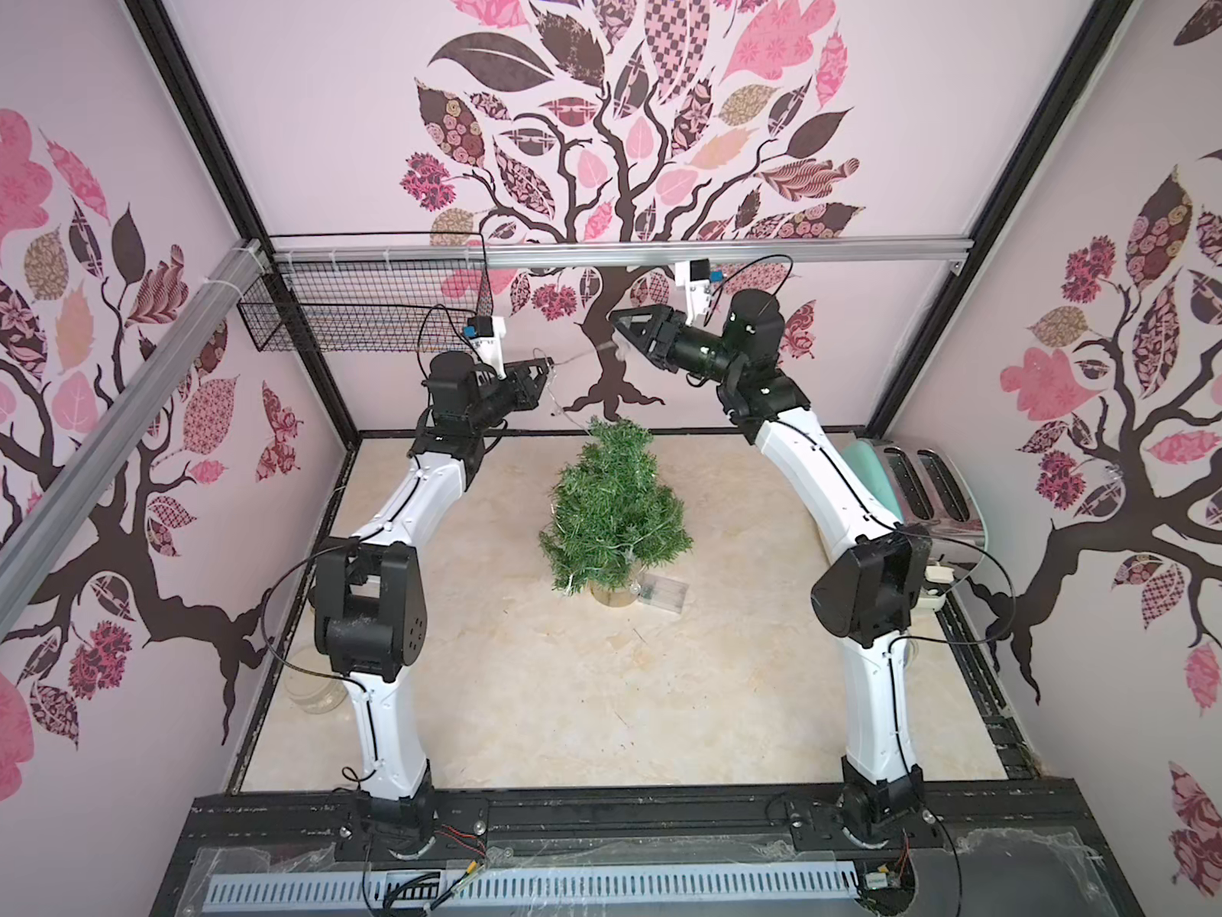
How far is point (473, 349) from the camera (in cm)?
77.4
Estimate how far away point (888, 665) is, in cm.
60.8
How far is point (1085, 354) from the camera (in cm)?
75.5
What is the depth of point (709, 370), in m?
0.727
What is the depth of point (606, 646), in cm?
92.3
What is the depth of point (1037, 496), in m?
0.837
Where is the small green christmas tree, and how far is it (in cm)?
(609, 520), 74.8 cm
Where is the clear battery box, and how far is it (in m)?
(662, 592), 0.982 m
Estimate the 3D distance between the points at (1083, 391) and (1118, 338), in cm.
7.8
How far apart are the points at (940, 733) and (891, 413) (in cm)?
66.7
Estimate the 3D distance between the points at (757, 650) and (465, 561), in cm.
53.7
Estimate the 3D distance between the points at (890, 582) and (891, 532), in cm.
6.7
